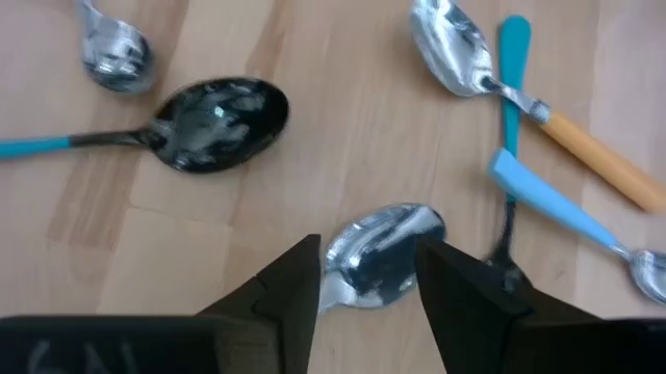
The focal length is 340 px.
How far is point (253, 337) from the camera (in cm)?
4.5
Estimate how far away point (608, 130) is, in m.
0.204
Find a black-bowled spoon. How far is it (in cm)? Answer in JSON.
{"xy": [219, 123], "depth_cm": 14.0}
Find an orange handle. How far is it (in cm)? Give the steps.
Location: (635, 183)
Opposite edges: (598, 173), (614, 152)
Size in the image = sqrt((614 - 598)^2 + (173 - 152)^2) = 26 px
Real size ≈ 1.5 cm
Distance from the camera = focal length * real size / size in the image = 340 * 1.5 / 26 = 19.6 cm
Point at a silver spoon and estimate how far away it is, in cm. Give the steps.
Location: (368, 266)
Opposite edges: (358, 220), (396, 299)
Size in the image = sqrt((396 - 358)^2 + (299 - 220)^2) = 88 px
Real size ≈ 4.1 cm
Distance from the camera = focal length * real size / size in the image = 340 * 4.1 / 88 = 15.8 cm
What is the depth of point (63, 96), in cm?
14.9
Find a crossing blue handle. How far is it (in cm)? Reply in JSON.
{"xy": [516, 180], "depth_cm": 16.5}
